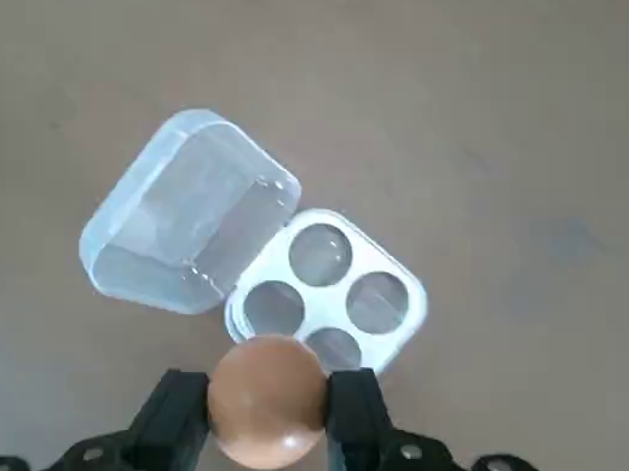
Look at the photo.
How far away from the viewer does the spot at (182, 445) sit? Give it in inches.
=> Approximately 4.2 in.
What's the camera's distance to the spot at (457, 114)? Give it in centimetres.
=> Approximately 31.9 cm.
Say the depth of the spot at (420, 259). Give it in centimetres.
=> Looks like 32.2 cm.
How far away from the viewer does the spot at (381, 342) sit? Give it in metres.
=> The spot at (381, 342) sits about 0.293 m away.
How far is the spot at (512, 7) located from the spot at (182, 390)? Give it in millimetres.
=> About 321 mm apart.
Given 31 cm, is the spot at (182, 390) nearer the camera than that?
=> Yes
